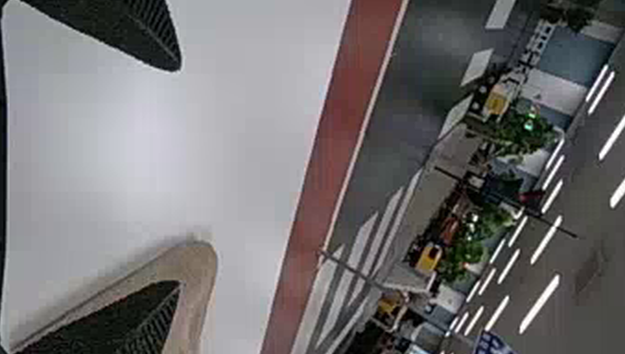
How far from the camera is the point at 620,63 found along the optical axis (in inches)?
398.43

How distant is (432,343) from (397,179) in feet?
31.38

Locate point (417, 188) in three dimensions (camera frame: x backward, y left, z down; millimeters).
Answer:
(-7162, -1922, 218)

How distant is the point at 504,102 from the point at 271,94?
337.51 inches

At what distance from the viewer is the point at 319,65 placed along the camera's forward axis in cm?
48.9

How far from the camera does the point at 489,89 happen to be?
8.36 meters

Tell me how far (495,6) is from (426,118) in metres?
2.23

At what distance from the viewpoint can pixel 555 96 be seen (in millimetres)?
13069

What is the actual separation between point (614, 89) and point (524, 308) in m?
6.08

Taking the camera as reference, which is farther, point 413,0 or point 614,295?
point 614,295

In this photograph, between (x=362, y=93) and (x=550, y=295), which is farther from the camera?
(x=550, y=295)

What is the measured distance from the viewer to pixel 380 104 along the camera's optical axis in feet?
10.98

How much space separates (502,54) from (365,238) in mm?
6303

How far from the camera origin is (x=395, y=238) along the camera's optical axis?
745.2cm

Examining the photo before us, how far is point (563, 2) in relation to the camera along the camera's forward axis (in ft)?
39.16

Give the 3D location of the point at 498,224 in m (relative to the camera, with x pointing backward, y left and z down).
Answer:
(-12.816, -6.189, 1.563)

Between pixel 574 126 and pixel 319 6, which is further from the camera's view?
pixel 574 126

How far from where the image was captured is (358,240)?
5053mm

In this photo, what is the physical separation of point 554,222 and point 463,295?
5.65 meters

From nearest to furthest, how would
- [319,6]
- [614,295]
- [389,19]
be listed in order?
[319,6], [389,19], [614,295]

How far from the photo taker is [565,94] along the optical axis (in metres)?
12.90

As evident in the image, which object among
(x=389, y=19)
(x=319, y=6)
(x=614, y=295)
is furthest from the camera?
(x=614, y=295)

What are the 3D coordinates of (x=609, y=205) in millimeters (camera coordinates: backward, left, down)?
(-5544, -4382, 423)
